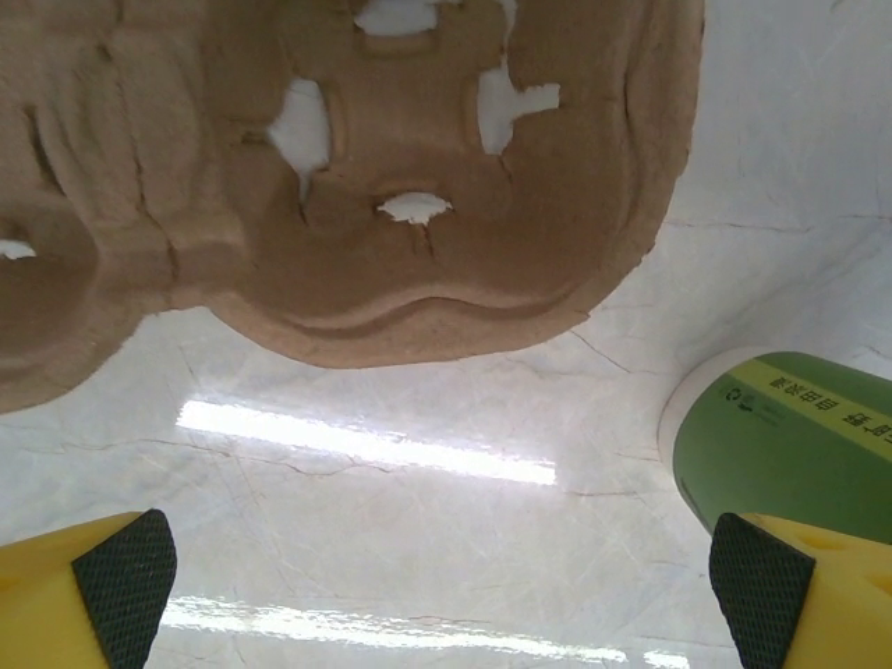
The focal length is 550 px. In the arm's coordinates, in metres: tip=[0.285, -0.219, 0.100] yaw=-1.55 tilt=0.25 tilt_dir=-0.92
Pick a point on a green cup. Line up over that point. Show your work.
Green cup: pixel (782, 435)
Going straight down, the gripper lands at: (385, 369)
Error right in the picture ≈ 0.099 m
Error up in the picture ≈ -0.007 m
Picture right, in the arm's axes = (cos(yaw), sin(yaw)) = (cos(-1.55), sin(-1.55)) = (0.021, -1.000)
Picture up, in the arm's axes = (-sin(yaw), cos(yaw)) = (1.000, 0.021)
Move = error right × picture right + error up × picture up = 0.099 × (0.021, -1.000) + (-0.007) × (1.000, 0.021) = (-0.005, -0.099) m
Goal = tip + move = (0.285, -0.219) + (-0.005, -0.099) = (0.280, -0.318) m
Length of the move = √((-0.005)² + (-0.099)²) = 0.099 m
Already lined up (within 0.02 m)? 0.099 ≥ 0.02, so no
